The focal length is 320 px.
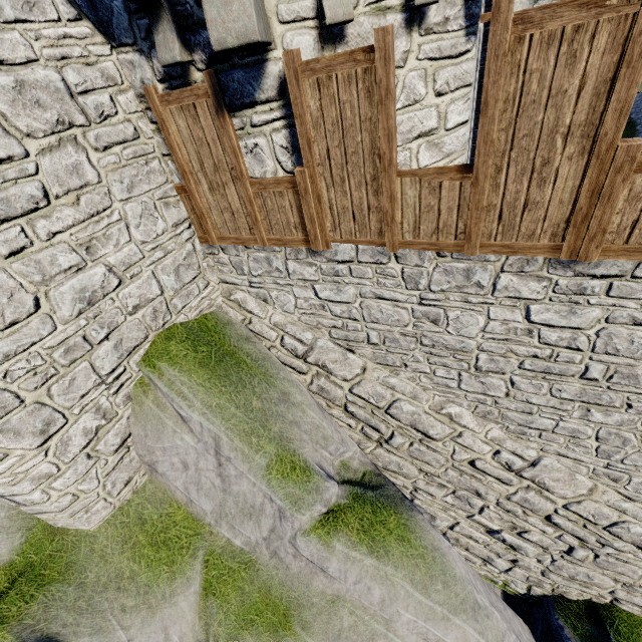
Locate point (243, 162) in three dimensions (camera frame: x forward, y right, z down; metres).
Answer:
(4.25, -1.03, -2.10)

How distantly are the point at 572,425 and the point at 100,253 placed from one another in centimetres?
724

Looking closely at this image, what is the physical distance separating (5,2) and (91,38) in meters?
0.80

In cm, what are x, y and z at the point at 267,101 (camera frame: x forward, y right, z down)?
(376, -63, -256)

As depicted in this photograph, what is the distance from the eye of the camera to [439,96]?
4.34m

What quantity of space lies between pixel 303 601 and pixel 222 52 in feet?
23.2

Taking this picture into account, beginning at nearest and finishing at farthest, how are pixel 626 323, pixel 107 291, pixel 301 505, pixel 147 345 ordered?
pixel 626 323 → pixel 107 291 → pixel 301 505 → pixel 147 345

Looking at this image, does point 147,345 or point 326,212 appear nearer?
point 326,212

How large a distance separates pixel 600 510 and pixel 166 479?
24.6ft

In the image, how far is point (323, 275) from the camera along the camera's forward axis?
16.4 feet

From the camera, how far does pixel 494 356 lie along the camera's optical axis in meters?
4.71

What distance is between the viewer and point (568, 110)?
8.92 ft

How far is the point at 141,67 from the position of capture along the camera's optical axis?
3.99 meters

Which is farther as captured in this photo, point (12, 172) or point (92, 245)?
point (92, 245)

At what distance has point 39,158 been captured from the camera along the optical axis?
3.46 meters

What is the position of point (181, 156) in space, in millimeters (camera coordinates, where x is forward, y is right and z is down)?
(4551, -1984, -2325)

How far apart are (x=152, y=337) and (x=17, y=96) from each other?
10.2ft

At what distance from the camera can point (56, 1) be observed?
135 inches

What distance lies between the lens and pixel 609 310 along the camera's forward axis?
12.0 feet

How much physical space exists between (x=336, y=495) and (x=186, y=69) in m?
6.13

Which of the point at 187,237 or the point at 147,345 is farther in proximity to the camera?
the point at 187,237

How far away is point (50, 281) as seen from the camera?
369 cm

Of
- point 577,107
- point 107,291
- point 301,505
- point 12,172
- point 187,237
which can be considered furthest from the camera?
point 187,237
